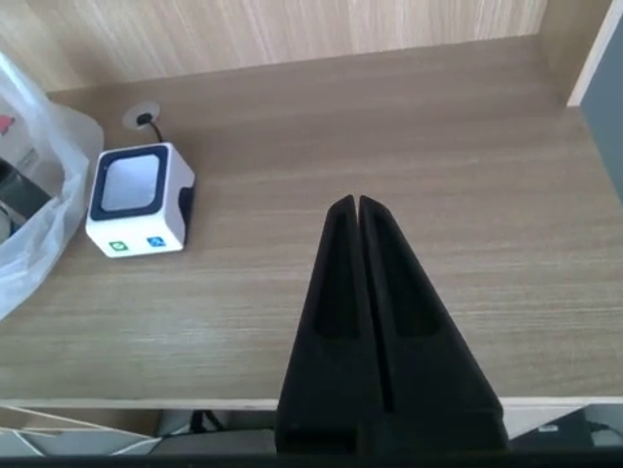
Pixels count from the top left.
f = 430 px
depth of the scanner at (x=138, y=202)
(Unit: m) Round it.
0.46
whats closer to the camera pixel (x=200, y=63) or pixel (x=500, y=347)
pixel (x=500, y=347)
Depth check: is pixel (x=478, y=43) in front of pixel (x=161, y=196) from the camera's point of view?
No
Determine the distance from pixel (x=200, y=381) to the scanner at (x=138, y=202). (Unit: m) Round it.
0.20
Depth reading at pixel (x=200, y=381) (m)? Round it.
0.39
